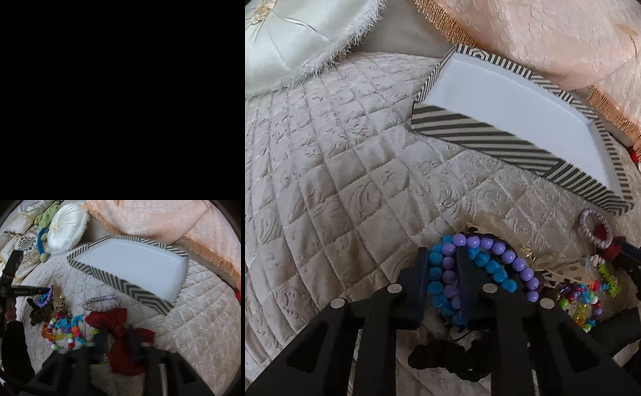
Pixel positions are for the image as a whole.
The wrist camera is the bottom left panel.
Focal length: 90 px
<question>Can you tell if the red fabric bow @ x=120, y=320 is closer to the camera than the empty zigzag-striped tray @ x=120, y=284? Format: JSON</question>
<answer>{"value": true}</answer>
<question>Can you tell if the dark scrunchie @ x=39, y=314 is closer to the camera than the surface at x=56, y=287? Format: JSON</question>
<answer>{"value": true}</answer>
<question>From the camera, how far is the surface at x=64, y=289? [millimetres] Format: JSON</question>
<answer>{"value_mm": 212}</answer>
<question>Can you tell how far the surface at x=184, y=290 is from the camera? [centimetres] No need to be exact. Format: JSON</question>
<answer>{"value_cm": 16}</answer>
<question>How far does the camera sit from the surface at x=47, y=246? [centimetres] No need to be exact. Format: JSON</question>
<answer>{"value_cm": 45}</answer>
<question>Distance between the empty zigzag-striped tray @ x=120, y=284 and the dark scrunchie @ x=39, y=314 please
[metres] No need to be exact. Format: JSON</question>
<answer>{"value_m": 0.18}</answer>
